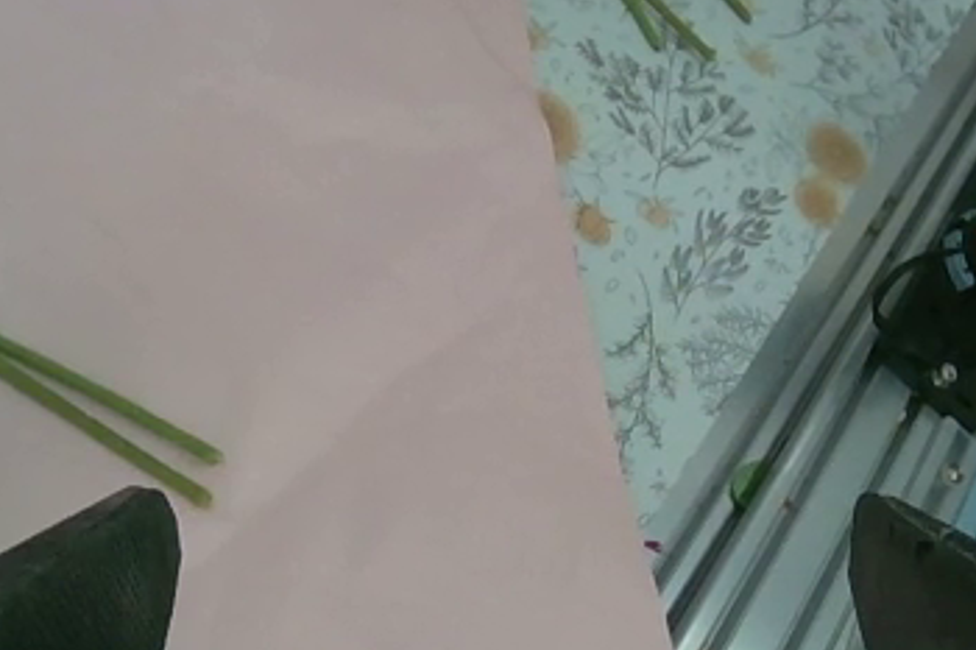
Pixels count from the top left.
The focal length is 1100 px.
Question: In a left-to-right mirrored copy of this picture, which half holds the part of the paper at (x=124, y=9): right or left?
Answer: right

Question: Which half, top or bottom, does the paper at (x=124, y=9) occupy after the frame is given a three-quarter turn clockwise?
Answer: bottom

